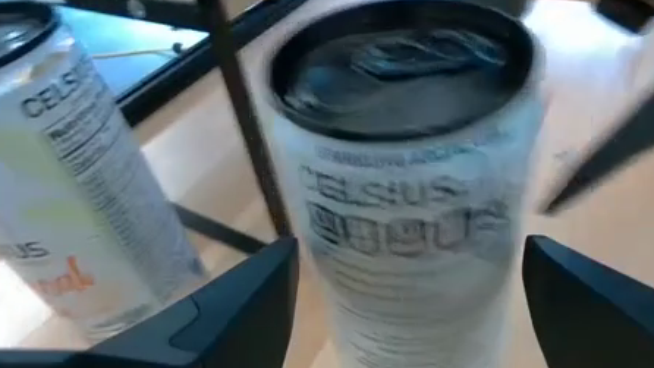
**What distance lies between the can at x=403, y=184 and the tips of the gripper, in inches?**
The gap is 1.3 in.

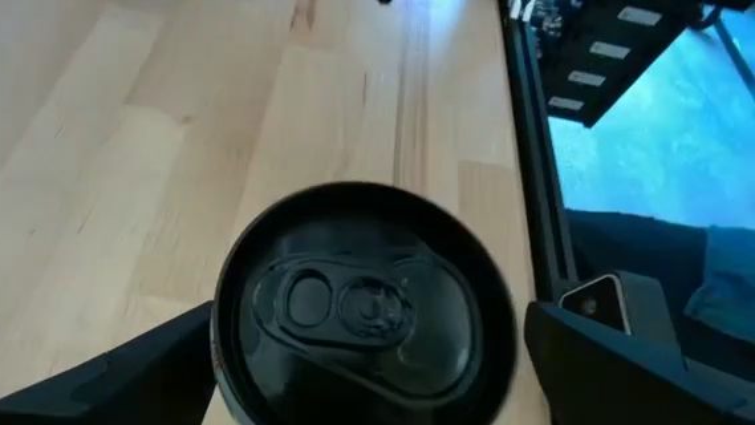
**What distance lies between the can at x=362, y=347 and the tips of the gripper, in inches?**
The gap is 1.4 in.

